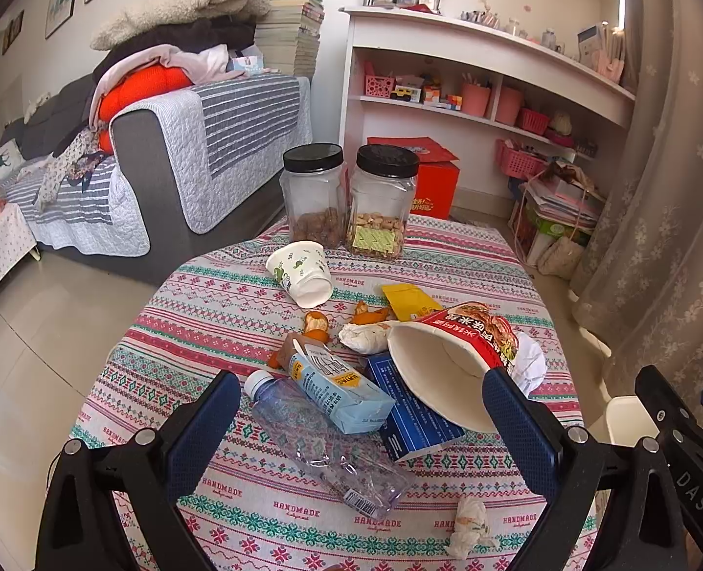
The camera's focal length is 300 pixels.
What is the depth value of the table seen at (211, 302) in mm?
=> 390mm
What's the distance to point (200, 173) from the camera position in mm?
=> 550mm
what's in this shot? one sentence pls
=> A gripper faces a table with a patterned cloth, covered in rubbish such as a plastic bottle, paper cups, a carton and used tissues, with a sofa-like seat and shelves behind.
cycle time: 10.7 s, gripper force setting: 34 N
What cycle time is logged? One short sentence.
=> The logged cycle time is 10.7 s.
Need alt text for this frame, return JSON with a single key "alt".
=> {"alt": "Gripper jaws facing a patterned tablecloth littered with an empty bottle, cups, a carton and crumpled tissues, with two lidded jars behind"}
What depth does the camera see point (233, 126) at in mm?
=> 608mm
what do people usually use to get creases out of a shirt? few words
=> A clothes iron.
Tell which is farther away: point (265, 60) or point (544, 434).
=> point (265, 60)
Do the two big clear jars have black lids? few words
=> Yes, both are black.
